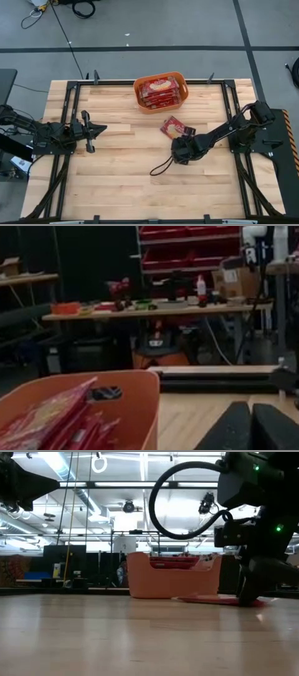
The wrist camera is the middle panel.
Weighing the basket at (131,405) against pixel (266,428) for camera distance, the nearer is pixel (266,428).
Pixel (82,244) sits four hundred two centimetres from the camera.
For pixel (187,275) versus pixel (271,410), closer to the camera is pixel (271,410).
The actual distance between the basket at (131,405) and pixel (82,244) is close to three hundred sixty-four centimetres.
Relative to the camera, pixel (40,291) sits at a depth of three hundred ninety-nine centimetres.
The depth of pixel (6,427) is forty-eight centimetres.
